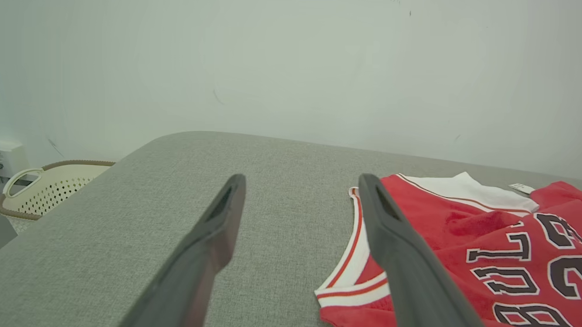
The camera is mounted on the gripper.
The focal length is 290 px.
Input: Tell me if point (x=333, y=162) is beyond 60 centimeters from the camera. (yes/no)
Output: No.
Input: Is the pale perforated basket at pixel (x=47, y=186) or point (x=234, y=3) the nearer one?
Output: Point (x=234, y=3), I think.
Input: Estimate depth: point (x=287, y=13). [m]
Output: It's about 0.549 meters away.
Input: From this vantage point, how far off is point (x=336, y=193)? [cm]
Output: Depth: 33.1 centimeters.
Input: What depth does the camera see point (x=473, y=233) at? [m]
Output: Roughly 0.274 meters.
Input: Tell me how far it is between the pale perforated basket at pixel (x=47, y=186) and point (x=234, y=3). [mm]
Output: About 622 millimeters apart.
